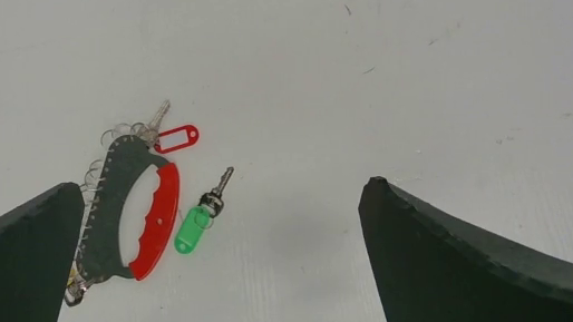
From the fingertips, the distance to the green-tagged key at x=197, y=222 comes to 32.6 cm.
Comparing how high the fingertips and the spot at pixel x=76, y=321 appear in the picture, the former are higher.
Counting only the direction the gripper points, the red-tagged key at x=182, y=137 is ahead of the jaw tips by 22.8 cm.
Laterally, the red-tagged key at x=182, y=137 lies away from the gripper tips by 4.2 cm left.
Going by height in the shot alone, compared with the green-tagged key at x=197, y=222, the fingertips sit higher.
